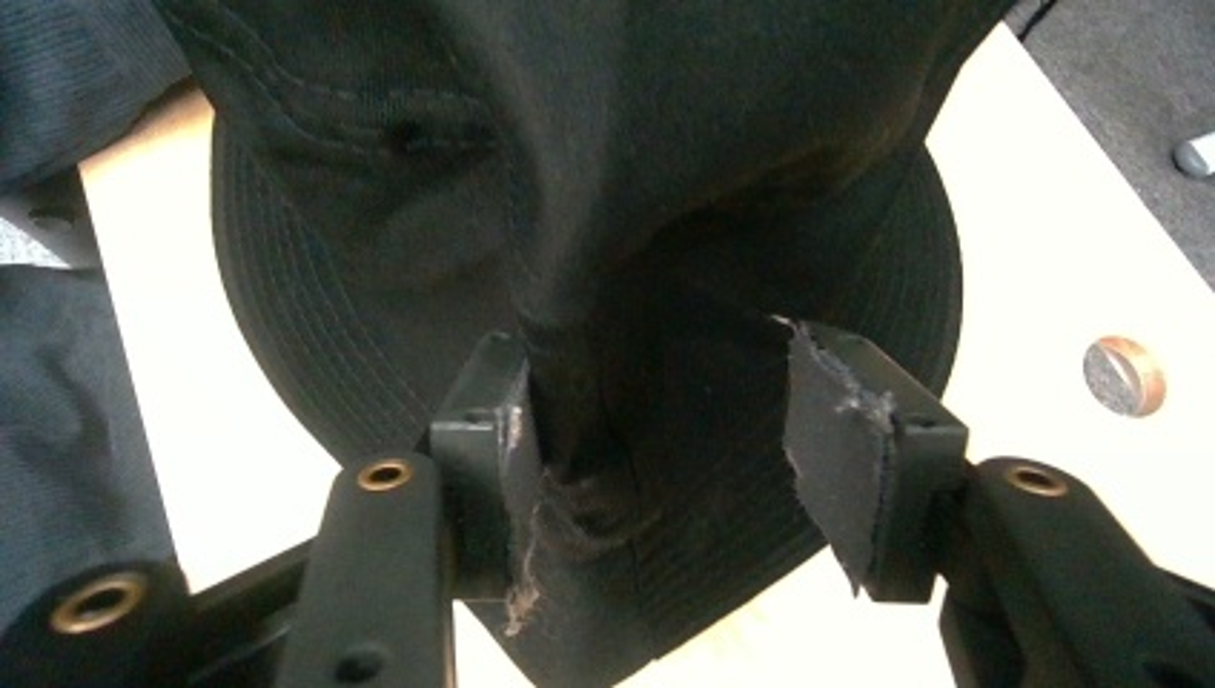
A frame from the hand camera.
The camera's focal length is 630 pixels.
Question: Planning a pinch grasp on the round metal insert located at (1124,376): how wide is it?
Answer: 1.9 inches

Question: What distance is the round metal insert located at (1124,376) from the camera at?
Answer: 14.5 inches

